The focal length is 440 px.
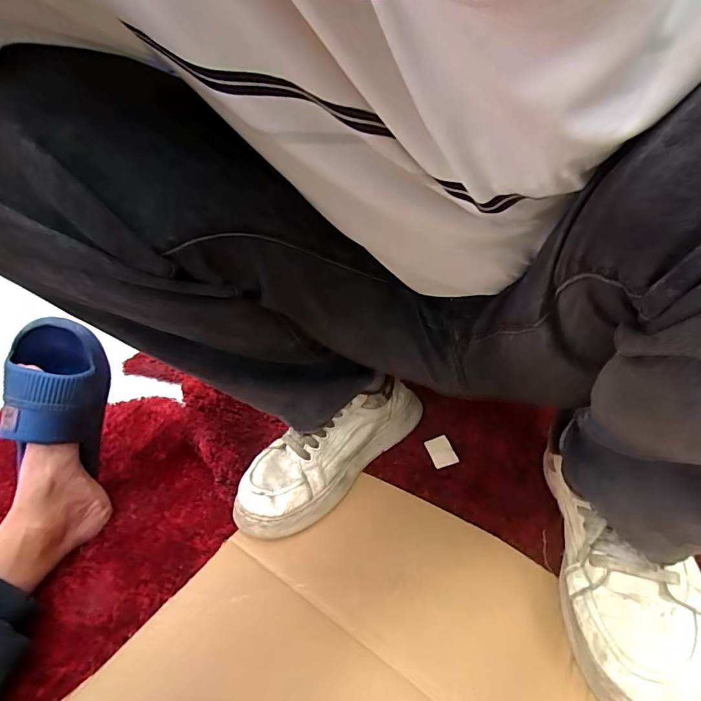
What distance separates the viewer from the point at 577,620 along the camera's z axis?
0.368m

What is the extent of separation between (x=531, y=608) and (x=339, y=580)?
18.0cm

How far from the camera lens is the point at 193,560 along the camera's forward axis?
0.476 metres

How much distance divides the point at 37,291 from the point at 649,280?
0.325m

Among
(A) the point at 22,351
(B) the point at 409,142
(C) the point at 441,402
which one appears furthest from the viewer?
(C) the point at 441,402

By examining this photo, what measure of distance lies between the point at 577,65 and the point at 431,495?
1.468 ft

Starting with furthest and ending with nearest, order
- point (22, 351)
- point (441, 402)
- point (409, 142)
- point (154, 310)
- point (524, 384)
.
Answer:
point (441, 402) > point (22, 351) > point (524, 384) > point (154, 310) > point (409, 142)

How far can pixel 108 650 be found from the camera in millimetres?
412

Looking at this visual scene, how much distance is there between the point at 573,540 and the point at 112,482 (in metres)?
0.553

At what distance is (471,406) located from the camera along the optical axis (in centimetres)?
61.2

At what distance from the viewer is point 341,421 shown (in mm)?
521

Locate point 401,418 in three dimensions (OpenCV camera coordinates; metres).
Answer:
(0.069, 0.091, 0.590)

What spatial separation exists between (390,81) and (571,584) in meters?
0.412

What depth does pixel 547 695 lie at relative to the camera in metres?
0.353

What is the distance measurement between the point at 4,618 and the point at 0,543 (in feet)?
0.236

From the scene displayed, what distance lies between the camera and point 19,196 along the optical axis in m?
0.218

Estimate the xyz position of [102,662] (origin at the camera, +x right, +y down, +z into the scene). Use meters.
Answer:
(-0.230, 0.289, 0.405)

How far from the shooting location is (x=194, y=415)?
597mm

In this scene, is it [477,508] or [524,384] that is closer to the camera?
[524,384]

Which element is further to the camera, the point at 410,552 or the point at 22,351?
the point at 22,351

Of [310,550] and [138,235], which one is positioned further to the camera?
[310,550]

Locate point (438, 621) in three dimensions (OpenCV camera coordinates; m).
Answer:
(0.081, 0.248, 0.399)

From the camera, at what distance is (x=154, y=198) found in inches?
9.33
